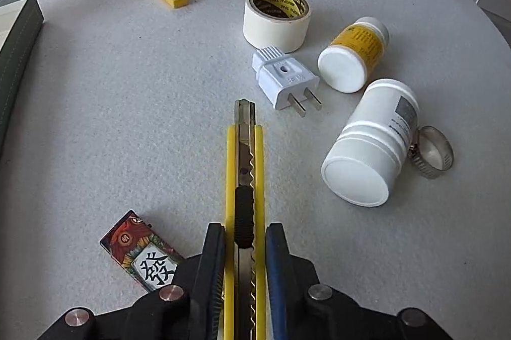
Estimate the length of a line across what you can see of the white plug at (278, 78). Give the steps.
Real size: about 5.5 cm
Endpoints: (252, 58), (318, 109)
Size in the image = sqrt((318 - 252)^2 + (109 - 58)^2) = 83 px
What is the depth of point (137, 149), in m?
0.171
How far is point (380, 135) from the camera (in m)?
0.144
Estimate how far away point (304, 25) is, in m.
0.204
